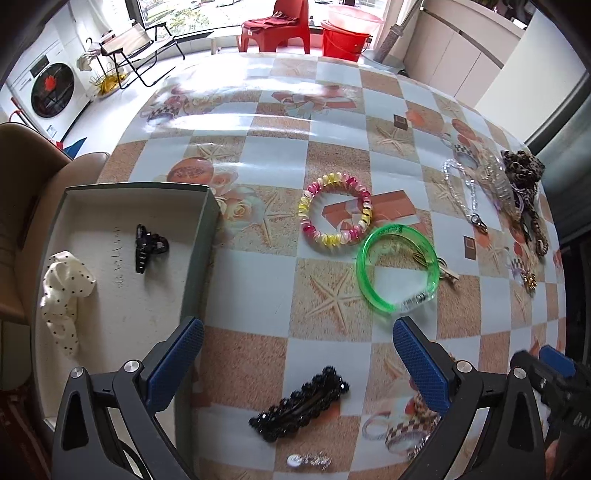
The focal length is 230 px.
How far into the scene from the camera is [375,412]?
147 millimetres

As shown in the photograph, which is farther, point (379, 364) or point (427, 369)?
point (379, 364)

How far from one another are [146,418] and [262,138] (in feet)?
0.803

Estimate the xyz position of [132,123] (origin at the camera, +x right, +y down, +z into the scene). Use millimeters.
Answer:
(-239, -186, 224)

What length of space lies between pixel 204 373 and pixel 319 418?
0.098 metres

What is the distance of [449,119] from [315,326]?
360 millimetres

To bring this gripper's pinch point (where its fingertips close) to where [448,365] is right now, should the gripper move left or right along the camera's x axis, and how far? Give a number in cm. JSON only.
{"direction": "right", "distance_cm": 5.6}

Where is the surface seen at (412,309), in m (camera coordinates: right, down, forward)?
(0.099, 0.050, 0.175)

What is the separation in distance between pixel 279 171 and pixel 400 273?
147 millimetres

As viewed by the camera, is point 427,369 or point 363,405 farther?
point 363,405

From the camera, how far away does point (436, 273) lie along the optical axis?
0.557 feet

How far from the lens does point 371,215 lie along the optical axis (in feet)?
0.635

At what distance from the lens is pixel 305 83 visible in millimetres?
249

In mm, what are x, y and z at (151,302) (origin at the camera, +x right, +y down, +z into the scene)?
(-123, 42, 159)

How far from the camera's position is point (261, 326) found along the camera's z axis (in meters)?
0.166

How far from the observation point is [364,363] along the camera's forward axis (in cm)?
16.1

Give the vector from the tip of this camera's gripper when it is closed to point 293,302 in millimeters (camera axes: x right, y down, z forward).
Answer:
(-3, 4, 42)

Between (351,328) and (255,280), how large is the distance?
0.085m

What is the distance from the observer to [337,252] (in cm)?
18.7

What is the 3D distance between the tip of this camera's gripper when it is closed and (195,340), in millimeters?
61

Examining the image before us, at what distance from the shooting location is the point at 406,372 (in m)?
0.159

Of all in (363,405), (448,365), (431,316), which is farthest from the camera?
(431,316)

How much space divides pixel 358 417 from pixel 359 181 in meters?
0.208

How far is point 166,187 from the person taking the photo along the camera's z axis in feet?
0.527

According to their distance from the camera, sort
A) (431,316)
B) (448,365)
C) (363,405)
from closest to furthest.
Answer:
(448,365), (363,405), (431,316)

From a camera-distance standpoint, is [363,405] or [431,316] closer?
[363,405]

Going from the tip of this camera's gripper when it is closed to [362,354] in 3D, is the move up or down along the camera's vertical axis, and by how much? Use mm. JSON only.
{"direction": "down", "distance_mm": 46}
